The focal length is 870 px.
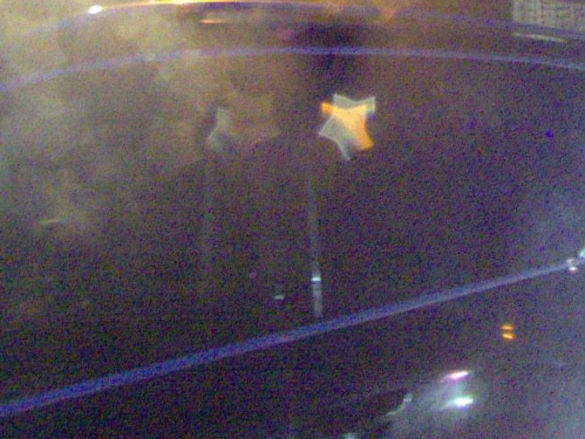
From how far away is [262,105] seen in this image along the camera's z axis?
1734 mm

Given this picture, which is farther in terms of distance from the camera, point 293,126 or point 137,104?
point 293,126

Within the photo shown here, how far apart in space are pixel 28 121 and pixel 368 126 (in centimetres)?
68

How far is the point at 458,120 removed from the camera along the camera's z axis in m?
1.91

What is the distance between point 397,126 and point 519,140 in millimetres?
606

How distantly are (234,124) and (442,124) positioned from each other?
49 centimetres

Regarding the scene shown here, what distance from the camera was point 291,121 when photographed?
1721mm

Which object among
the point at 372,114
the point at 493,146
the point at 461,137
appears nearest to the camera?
the point at 372,114

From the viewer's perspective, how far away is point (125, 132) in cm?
154

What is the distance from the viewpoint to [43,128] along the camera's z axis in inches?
59.2

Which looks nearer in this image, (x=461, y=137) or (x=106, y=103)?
(x=106, y=103)

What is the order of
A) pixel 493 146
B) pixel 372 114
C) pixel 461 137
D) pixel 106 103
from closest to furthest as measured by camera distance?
pixel 106 103 < pixel 372 114 < pixel 461 137 < pixel 493 146

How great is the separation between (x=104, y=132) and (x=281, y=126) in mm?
338

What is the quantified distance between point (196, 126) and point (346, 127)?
0.31 m

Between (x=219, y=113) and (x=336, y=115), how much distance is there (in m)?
0.23

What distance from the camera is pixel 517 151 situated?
93.7 inches

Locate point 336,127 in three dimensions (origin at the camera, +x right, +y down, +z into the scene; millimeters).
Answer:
(92, -189, 1831)

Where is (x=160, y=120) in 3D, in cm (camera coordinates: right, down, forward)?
(-25, -18, 166)

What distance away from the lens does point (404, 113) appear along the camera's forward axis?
6.39 feet

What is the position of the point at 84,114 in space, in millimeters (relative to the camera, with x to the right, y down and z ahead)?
(-363, -180, 1546)

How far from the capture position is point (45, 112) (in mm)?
1462

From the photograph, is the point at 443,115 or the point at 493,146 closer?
the point at 443,115

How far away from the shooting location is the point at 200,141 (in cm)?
189
